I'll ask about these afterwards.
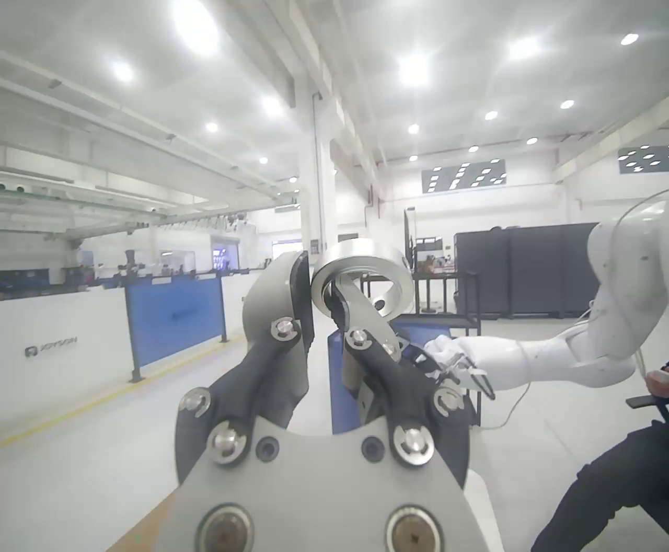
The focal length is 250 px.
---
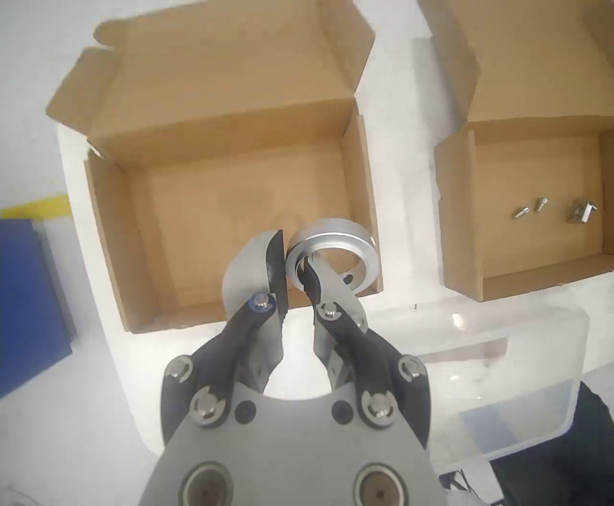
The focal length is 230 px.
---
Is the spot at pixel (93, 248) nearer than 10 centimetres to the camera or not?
no

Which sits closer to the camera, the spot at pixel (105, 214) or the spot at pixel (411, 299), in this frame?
the spot at pixel (105, 214)

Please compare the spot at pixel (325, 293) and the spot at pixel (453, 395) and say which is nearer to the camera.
the spot at pixel (325, 293)

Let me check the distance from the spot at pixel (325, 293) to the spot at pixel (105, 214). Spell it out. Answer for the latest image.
twenty-nine centimetres

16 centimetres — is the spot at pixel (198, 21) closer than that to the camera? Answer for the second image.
no

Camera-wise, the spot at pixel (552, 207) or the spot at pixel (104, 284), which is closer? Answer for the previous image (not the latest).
the spot at pixel (104, 284)

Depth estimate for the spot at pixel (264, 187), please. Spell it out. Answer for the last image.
thirty-two centimetres

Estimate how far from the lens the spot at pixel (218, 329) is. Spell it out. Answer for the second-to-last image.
three hundred ninety-eight centimetres

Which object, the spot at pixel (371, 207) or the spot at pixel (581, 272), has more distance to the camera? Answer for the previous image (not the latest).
the spot at pixel (371, 207)

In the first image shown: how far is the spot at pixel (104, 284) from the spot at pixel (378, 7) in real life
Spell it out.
five hundred twenty-five centimetres

